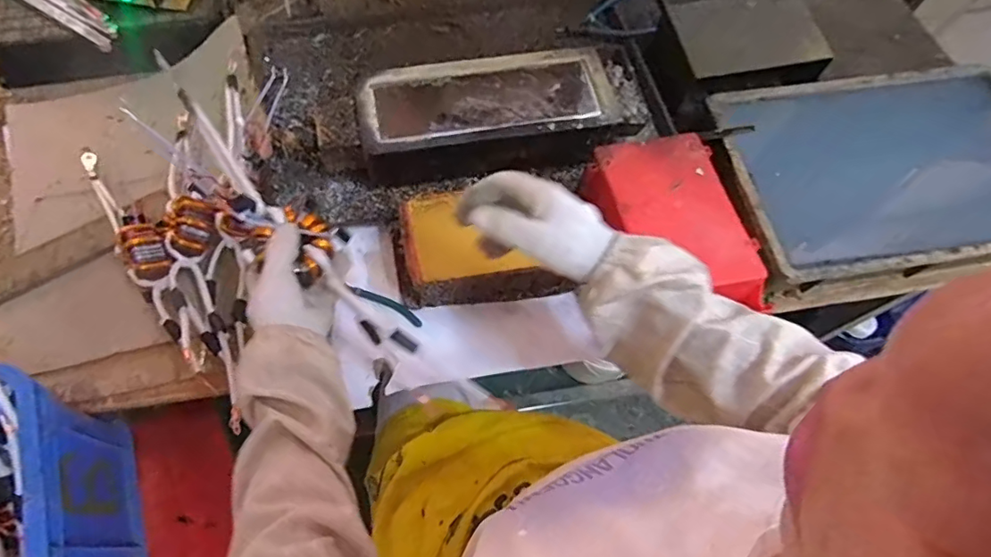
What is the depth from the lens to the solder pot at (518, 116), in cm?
73.7
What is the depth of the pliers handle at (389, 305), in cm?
66.3
